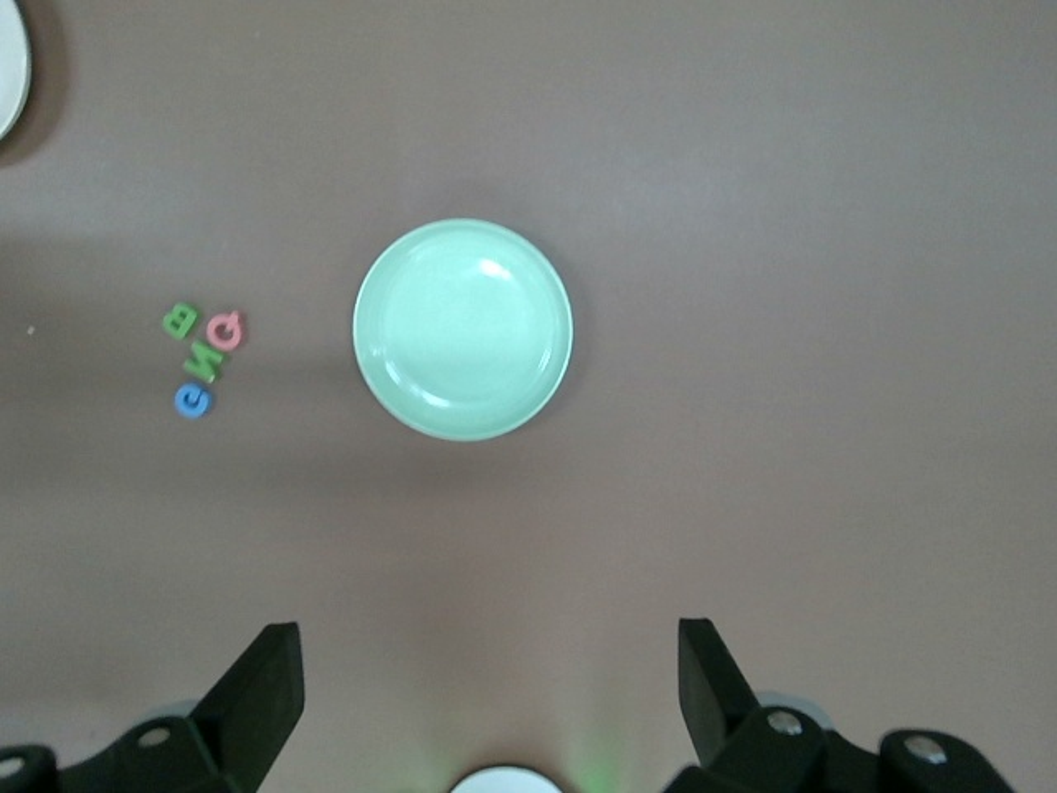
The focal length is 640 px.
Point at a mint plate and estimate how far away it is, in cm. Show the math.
Pixel: (463, 326)
Edges: (449, 440), (476, 220)
Span in pixels = sqrt((476 - 449)^2 + (440 - 220)^2) = 222 px
Physical span: about 20.1 cm
Depth = focal length * physical span / span in pixels = 640 * 20.1 / 222 = 57.9 cm
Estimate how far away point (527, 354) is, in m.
0.602
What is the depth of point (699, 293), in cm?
59.4
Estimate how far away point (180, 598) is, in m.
0.665
